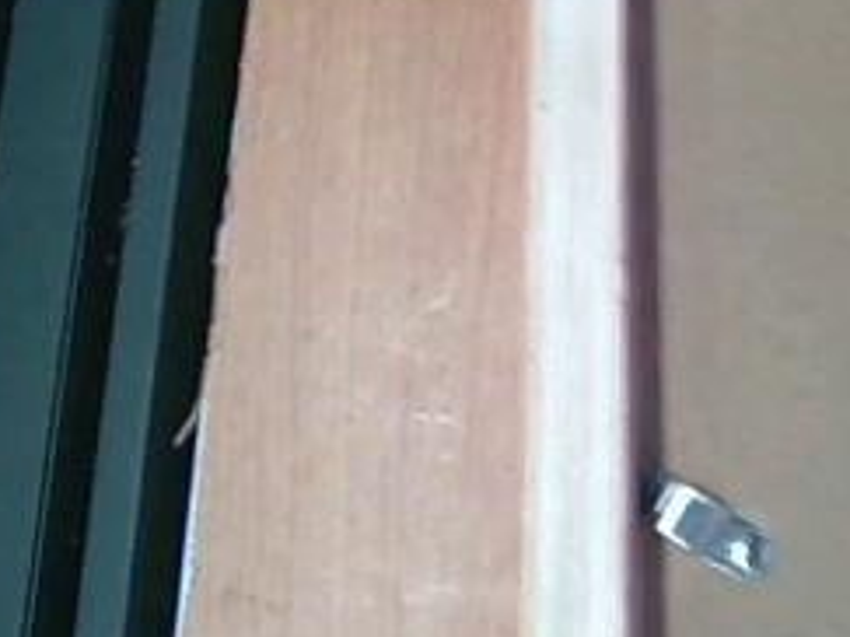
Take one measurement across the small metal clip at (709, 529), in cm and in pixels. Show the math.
Physical size: about 2.0 cm
Opposite edges: (652, 497), (771, 564)
Size in the image = sqrt((771 - 652)^2 + (564 - 497)^2) = 137 px
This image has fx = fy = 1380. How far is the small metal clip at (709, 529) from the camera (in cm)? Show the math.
Distance from the camera = focal length * physical size / size in the image = 1380 * 2.0 / 137 = 20.1 cm
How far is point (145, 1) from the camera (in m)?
0.251
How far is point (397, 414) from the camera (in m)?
0.219
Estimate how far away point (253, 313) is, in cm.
23.0
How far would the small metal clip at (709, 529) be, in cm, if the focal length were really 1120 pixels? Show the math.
Distance from the camera = focal length * physical size / size in the image = 1120 * 2.0 / 137 = 16.4 cm
